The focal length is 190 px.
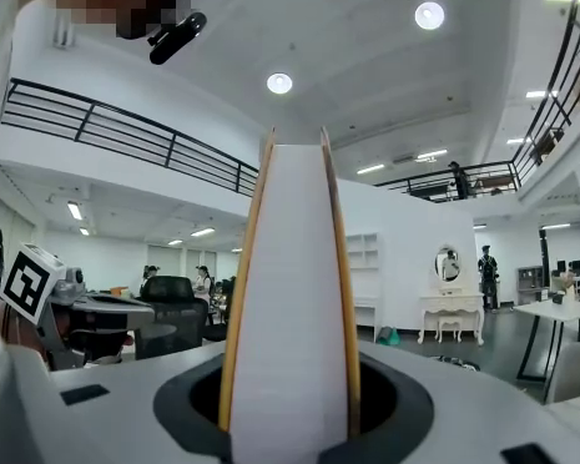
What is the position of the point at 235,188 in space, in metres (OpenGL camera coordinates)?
(-1.175, 0.928, -3.920)

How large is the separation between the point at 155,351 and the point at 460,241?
407.4cm

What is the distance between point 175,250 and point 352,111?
8.154m

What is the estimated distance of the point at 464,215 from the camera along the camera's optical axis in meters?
2.505

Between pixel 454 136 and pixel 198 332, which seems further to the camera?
pixel 454 136

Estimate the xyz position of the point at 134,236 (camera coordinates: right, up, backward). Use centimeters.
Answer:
(-516.6, -7.2, -523.3)

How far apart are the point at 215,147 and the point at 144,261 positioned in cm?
530.0

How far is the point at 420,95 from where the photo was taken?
404.2 cm

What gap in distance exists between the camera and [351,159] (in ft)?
24.079

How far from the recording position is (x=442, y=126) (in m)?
4.792

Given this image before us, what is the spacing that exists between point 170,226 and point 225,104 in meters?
3.322

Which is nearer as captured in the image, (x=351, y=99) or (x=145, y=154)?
(x=145, y=154)

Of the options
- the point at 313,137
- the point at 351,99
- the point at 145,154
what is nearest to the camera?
the point at 145,154

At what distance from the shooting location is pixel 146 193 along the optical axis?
2.437 m

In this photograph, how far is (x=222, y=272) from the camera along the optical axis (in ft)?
27.520

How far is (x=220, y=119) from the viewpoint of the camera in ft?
12.901

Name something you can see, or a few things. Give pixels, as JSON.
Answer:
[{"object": "book", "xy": [290, 286]}]

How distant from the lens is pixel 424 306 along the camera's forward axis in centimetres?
236.2
